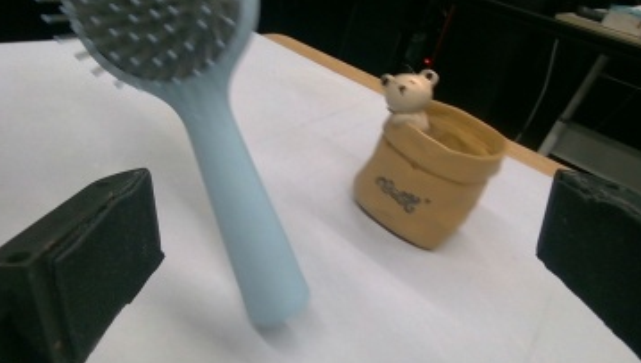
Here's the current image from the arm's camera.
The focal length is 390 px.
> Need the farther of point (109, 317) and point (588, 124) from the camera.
point (588, 124)
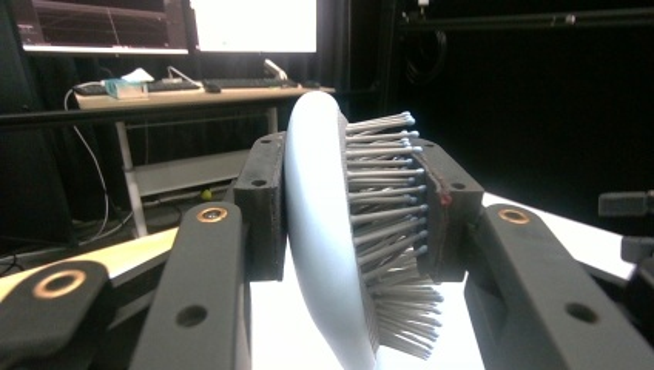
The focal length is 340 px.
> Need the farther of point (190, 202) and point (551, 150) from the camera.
point (190, 202)
